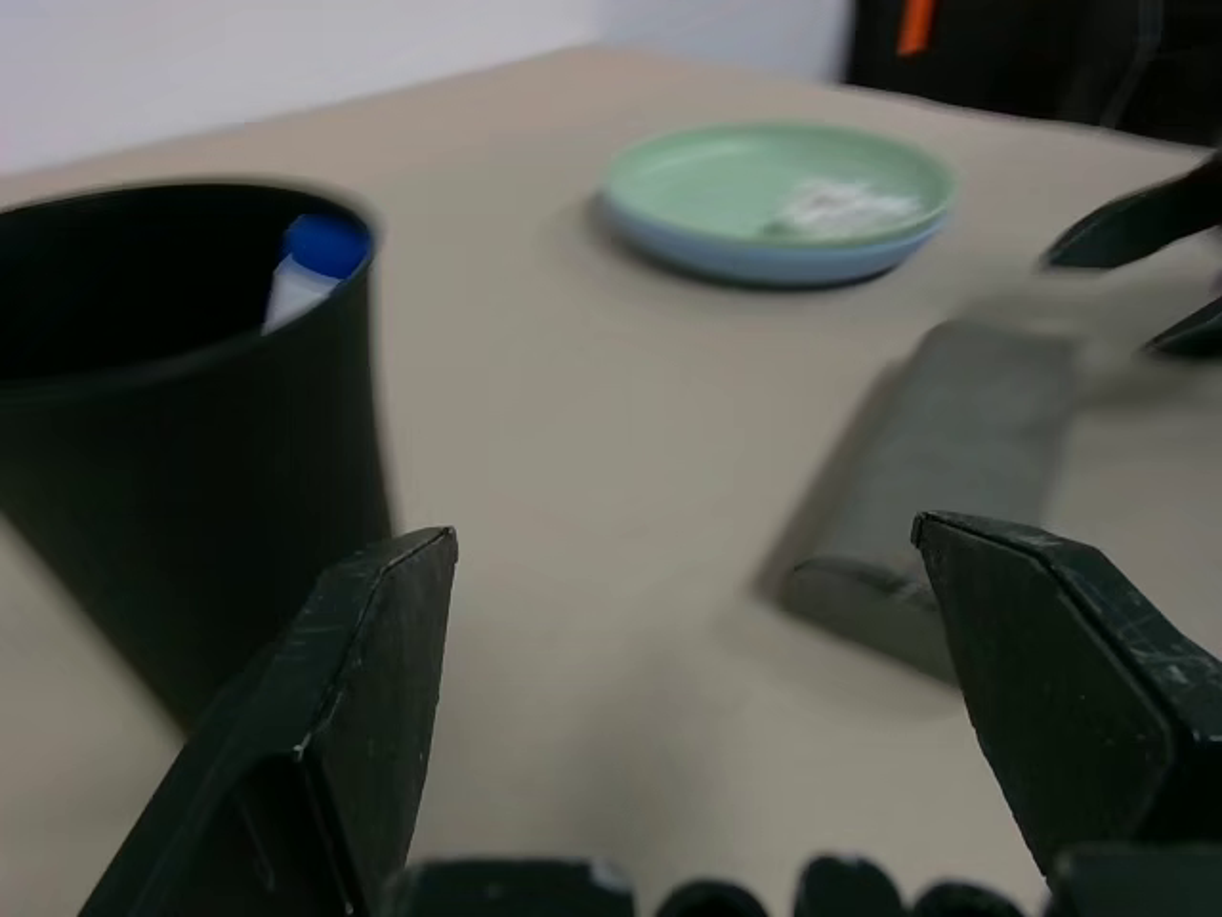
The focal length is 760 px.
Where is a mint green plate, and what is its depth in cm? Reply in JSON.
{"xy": [669, 180], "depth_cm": 45.6}
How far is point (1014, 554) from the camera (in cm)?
8.2
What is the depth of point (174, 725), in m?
0.162
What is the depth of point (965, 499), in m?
0.209
